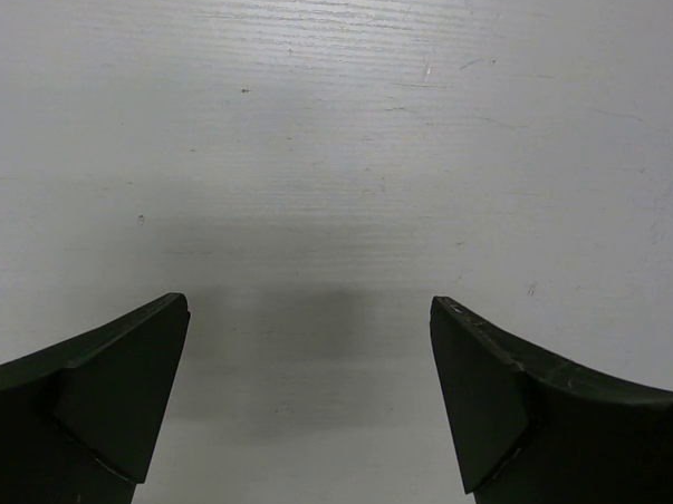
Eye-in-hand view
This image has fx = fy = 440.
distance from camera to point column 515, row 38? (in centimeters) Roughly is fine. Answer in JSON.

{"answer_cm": 20}

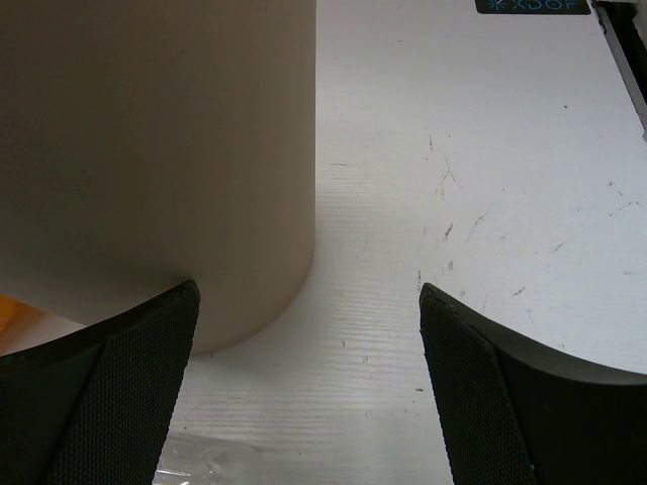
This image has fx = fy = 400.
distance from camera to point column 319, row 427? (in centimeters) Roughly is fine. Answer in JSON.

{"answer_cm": 22}

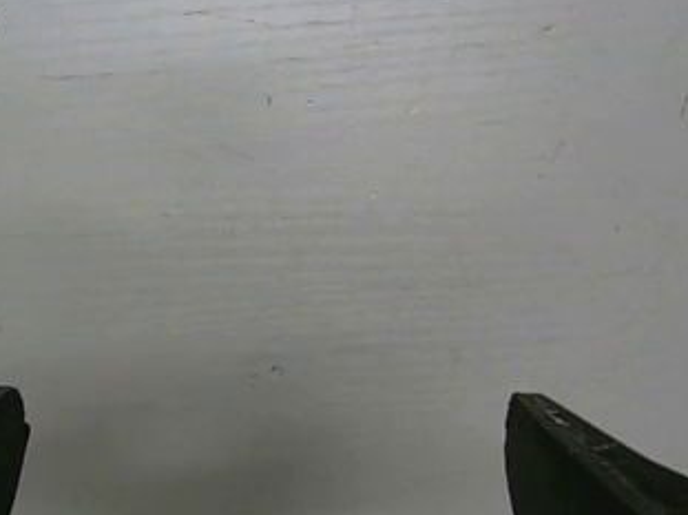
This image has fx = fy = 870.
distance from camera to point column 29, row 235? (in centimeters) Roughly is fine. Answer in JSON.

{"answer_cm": 24}

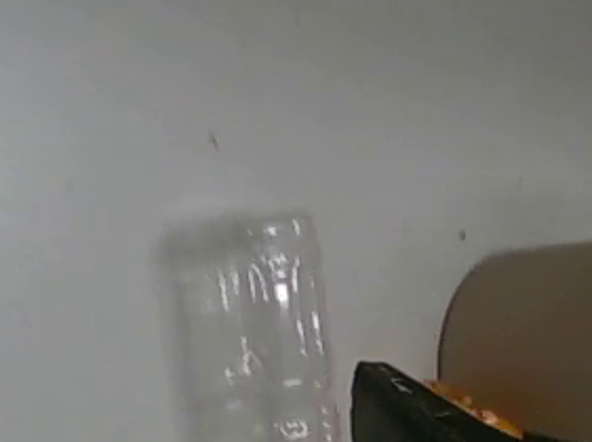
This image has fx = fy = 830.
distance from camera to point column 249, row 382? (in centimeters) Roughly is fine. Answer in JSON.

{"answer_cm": 45}

